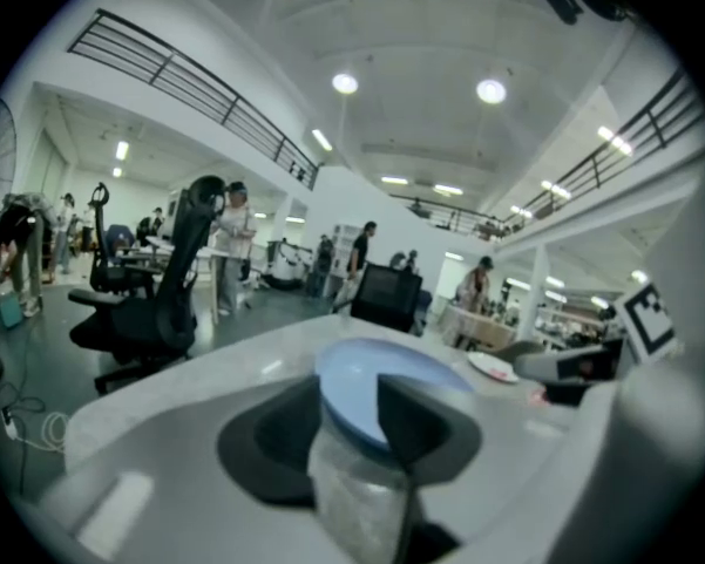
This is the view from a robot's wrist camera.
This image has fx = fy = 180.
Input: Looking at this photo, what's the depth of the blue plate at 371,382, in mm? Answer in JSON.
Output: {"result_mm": 250}
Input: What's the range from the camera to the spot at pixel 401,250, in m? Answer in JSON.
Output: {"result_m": 4.013}
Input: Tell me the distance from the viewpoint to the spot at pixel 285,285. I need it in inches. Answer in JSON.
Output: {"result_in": 140.0}
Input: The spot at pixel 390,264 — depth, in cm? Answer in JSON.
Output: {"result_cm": 405.0}
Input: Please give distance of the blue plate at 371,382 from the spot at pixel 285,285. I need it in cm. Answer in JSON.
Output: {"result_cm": 360.4}
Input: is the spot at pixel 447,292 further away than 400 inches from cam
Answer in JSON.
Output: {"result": false}
